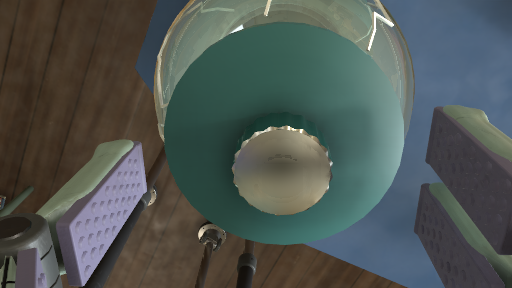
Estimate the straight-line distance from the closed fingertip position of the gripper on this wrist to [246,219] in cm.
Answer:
4.1

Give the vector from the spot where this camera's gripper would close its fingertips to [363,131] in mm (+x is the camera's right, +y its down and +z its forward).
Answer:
(29, -17, 18)

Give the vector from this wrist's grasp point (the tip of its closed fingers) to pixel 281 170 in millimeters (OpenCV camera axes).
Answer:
(0, -4, 4)

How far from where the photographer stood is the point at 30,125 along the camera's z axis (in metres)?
1.348

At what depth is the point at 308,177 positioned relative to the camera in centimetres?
13.4

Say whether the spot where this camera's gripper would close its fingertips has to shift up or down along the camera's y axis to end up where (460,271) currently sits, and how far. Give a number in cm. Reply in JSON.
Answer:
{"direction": "down", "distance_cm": 2.0}

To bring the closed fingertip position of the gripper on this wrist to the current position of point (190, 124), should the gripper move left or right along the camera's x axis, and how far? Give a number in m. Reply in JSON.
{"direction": "left", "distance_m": 0.031}

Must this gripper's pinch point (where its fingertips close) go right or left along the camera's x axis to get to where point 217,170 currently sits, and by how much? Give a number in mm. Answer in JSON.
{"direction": "left", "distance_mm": 22}

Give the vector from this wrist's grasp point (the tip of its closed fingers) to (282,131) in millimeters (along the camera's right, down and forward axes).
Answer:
(1, -16, 2)

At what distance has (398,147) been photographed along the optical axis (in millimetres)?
155

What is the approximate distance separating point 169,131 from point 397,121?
82 millimetres

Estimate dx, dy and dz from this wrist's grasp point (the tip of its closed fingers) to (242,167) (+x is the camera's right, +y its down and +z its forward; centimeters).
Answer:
(-1.2, -0.5, 0.7)

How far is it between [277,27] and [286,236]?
3.19 inches

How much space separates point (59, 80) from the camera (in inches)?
50.52

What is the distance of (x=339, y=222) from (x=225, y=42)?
0.081 metres

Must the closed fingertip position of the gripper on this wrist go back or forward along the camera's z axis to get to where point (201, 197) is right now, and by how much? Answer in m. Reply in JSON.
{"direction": "forward", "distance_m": 0.036}

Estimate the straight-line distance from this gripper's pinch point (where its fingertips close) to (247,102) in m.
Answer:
0.033

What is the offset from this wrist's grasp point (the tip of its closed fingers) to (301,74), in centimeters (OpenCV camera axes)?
(0.7, -3.5, 1.2)

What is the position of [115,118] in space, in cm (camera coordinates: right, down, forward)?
(-43.2, -7.8, 132.2)

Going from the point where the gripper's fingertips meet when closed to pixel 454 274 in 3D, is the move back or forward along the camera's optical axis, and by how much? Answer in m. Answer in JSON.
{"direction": "back", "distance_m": 0.018}
